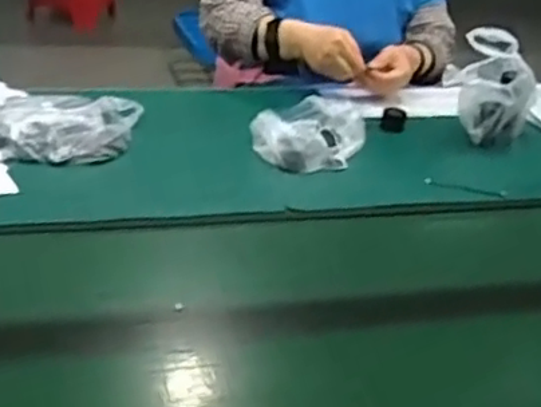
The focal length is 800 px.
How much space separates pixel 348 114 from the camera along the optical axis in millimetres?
1215

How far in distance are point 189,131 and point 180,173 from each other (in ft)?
0.344

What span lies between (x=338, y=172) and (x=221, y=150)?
0.166 metres

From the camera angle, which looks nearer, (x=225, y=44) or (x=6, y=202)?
(x=6, y=202)

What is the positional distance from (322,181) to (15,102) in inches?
17.14

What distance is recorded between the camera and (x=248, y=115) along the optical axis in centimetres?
120.1

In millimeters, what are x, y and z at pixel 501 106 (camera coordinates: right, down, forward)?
(348, -146, 1209)

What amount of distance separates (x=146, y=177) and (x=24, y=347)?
27.8 centimetres

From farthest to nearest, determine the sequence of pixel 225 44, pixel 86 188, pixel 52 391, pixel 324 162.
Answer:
1. pixel 225 44
2. pixel 324 162
3. pixel 86 188
4. pixel 52 391

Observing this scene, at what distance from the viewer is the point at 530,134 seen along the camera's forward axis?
4.228 ft

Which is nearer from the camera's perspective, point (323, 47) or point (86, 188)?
point (86, 188)

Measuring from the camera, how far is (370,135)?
120.7cm

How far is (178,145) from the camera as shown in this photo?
1125 mm

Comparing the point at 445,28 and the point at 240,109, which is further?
the point at 445,28

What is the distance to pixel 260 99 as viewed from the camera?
1.254 m

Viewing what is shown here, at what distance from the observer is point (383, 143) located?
1197mm

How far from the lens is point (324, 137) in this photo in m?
1.157

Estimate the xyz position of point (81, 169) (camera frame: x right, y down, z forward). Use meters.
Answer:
(-0.248, -0.045, 1.049)

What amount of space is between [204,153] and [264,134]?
0.289 ft

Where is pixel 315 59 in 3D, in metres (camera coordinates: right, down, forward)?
(0.076, -0.243, 1.353)

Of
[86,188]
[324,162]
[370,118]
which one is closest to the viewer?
[86,188]

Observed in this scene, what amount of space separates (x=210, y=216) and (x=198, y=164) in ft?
0.479

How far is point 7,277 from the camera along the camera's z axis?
35.66 inches
